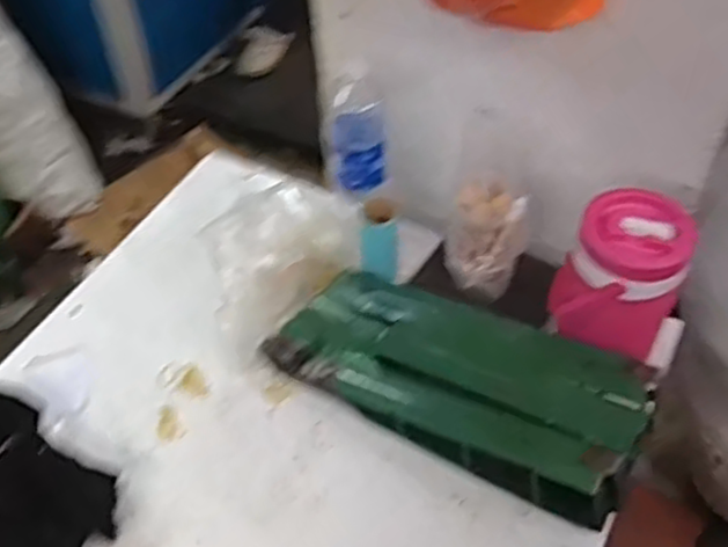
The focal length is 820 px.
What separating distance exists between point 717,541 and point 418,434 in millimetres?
858

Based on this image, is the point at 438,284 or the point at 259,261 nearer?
the point at 259,261

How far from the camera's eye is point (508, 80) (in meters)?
1.20

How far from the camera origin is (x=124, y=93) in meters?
2.59

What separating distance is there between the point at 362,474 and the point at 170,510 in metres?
0.24

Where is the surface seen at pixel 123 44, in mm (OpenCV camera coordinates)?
(-736, -699, 2493)

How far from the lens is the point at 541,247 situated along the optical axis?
1368 millimetres

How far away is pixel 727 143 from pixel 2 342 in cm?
182.7

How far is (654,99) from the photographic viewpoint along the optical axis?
1.11m

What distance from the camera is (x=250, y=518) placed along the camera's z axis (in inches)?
39.52

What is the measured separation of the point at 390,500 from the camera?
101.5 centimetres

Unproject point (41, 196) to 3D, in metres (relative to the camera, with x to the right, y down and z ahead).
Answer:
(-0.886, -0.211, 2.241)

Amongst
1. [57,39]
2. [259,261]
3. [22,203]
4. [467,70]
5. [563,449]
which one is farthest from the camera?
[57,39]

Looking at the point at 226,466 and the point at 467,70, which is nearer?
the point at 226,466

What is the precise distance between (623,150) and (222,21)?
182.7cm

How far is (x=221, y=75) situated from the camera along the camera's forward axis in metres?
2.80

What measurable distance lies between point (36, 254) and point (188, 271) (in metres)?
1.25

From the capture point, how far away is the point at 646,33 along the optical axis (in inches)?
41.26

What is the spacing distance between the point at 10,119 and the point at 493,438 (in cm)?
165.4

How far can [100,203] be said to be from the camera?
2.53 meters

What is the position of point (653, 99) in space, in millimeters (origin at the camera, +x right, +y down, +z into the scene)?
(395, -238, 1114)

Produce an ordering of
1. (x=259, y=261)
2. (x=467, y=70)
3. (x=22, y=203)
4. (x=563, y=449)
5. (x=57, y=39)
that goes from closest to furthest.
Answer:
(x=563, y=449) < (x=259, y=261) < (x=467, y=70) < (x=22, y=203) < (x=57, y=39)

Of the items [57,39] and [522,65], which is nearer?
[522,65]
